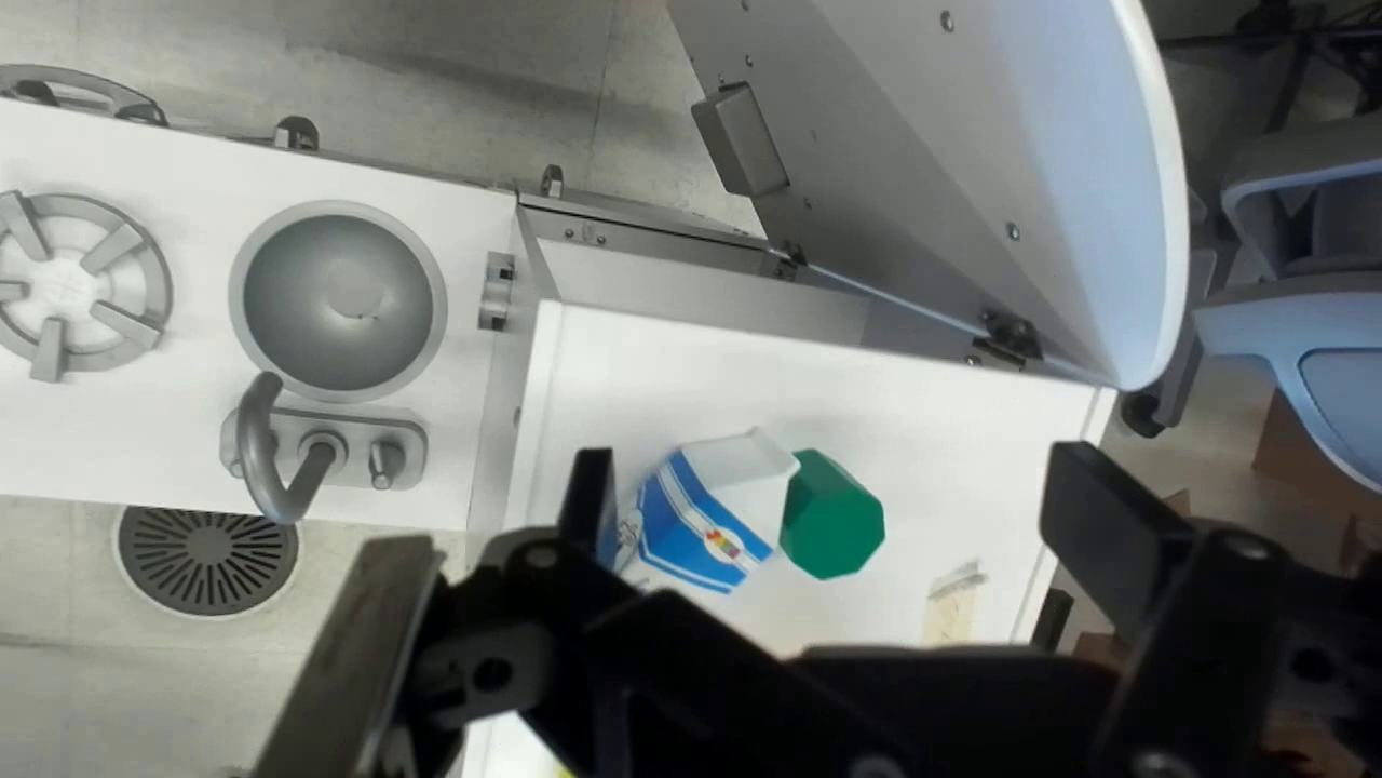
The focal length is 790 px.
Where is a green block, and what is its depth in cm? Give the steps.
Location: (832, 536)
Edge pixels: (788, 556), (853, 480)
Apparent size = sqrt((853 - 788)**2 + (556 - 480)**2) = 100 px
Actual size ~ 3.8 cm
Distance = focal length * actual size / apparent size = 790 * 3.8 / 100 = 30.0 cm
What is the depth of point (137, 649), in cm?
116.4
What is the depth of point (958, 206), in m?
0.417
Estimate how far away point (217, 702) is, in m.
1.213
